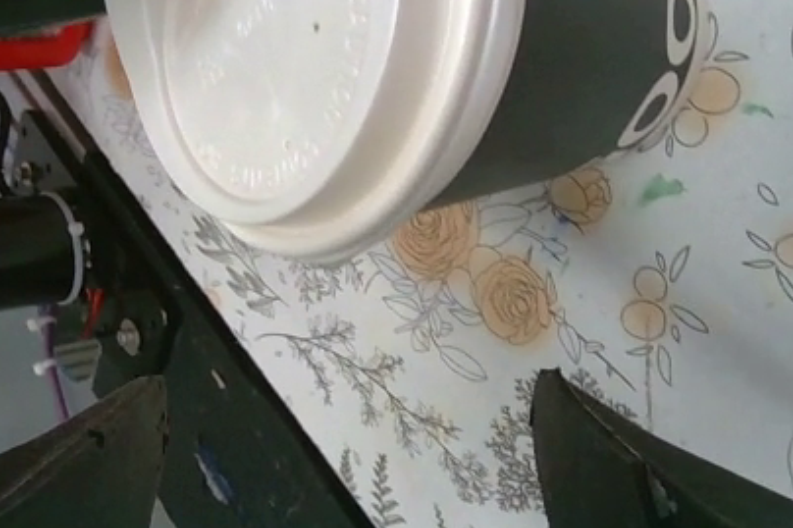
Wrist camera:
Relative to the jaws, the side-to-side position of the white lid at [318, 18] is 0.4 centimetres to the left.
